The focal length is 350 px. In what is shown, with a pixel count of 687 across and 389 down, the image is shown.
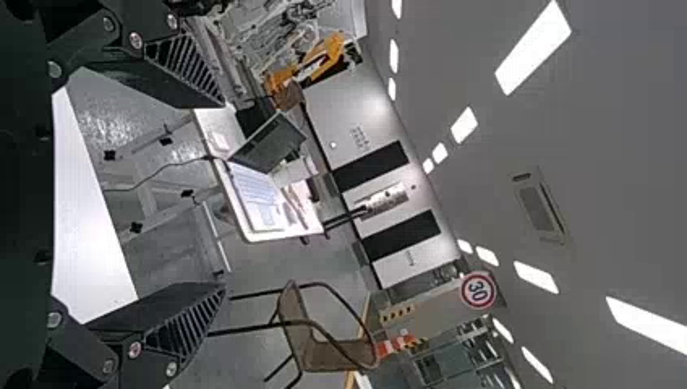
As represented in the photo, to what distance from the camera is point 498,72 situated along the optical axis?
11.191 feet

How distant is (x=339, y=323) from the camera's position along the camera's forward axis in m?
4.974

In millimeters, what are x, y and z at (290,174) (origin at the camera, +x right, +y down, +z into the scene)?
(-255, -82, 1548)

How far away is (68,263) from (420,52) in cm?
598.3

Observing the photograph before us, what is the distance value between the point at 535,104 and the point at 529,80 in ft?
0.739

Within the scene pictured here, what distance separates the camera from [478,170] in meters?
5.521

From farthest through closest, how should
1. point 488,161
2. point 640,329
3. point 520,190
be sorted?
point 488,161 → point 520,190 → point 640,329

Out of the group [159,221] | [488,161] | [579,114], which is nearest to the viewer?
[159,221]

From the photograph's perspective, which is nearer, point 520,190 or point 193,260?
point 193,260

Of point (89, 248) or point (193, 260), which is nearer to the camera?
point (89, 248)

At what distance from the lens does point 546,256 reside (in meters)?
4.369

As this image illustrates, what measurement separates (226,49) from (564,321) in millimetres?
5669

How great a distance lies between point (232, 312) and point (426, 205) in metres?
7.909

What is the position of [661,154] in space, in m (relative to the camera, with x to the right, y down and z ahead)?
(1.866, -0.227, 2.082)

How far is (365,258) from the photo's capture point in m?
9.698

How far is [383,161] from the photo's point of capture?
9.237 m

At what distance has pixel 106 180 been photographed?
5.168ft

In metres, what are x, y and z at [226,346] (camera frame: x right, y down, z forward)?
(-0.680, 0.848, 1.935)

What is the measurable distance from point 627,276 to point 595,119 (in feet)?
4.643

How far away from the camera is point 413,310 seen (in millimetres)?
7702

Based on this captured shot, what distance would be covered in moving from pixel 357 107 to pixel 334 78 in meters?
0.893

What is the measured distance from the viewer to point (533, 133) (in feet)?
11.224

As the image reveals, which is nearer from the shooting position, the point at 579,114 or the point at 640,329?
the point at 579,114
